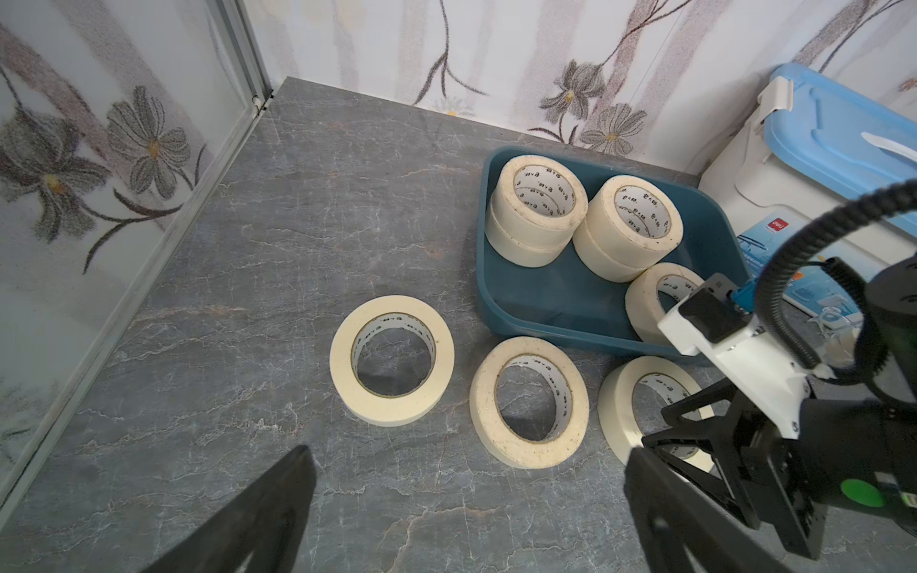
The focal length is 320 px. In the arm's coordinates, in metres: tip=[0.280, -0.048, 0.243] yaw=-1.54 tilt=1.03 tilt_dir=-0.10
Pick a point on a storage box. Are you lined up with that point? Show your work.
Storage box: at (546, 302)
Going straight down, the gripper lands at: (412, 481)
Gap right in the image ≈ 0.152 m
Gap up in the image ≈ 0.185 m
Image right, in the arm's axes = (cos(yaw), sin(yaw)) = (cos(-1.54), sin(-1.54)) = (0.031, -1.000)
Image up, in the arm's axes = (-sin(yaw), cos(yaw)) = (1.000, 0.031)
Move = gap right * image right + gap up * image up = 0.152 * (0.031, -1.000) + 0.185 * (1.000, 0.031) = (0.190, -0.146) m
New position = tip + move = (0.280, -0.048) + (0.190, -0.146) = (0.470, -0.194) m
Length of the move = sqrt(0.190^2 + (-0.146)^2) = 0.240 m
Lined up (within 0.02 m)? 0.240 >= 0.02, so no
